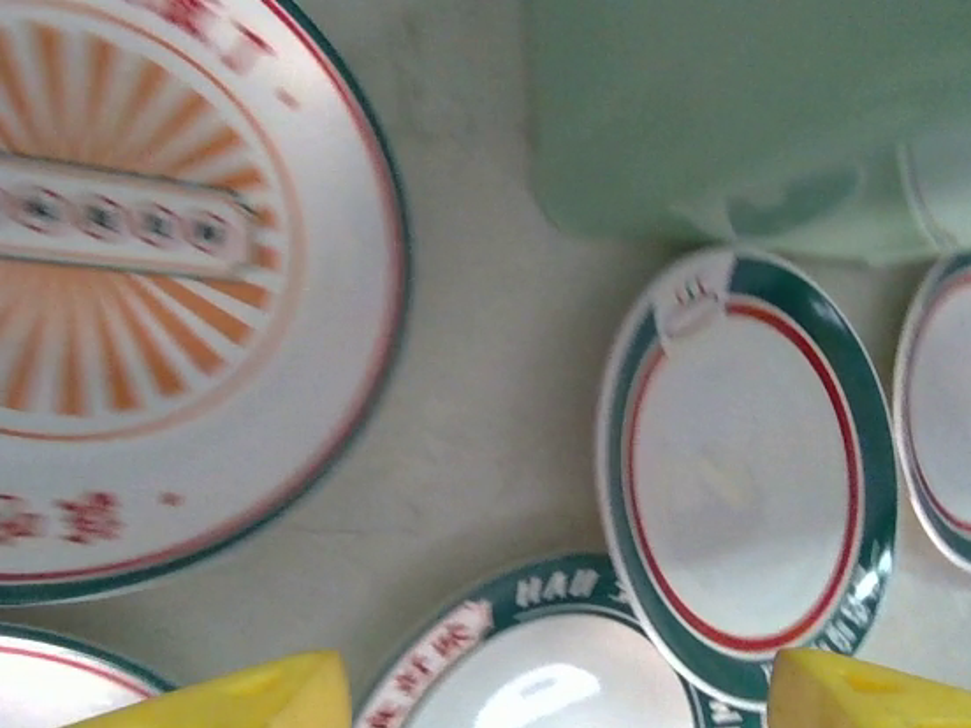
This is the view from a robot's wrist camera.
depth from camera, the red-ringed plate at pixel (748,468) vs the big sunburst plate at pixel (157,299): farther
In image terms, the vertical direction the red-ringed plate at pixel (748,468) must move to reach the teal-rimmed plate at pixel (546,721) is down.
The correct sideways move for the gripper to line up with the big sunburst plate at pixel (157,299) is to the left.
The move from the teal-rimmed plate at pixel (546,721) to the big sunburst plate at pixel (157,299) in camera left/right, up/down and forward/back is 11 cm left, 14 cm up and 6 cm back.
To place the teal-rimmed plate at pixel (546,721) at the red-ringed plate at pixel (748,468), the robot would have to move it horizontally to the right in the image.
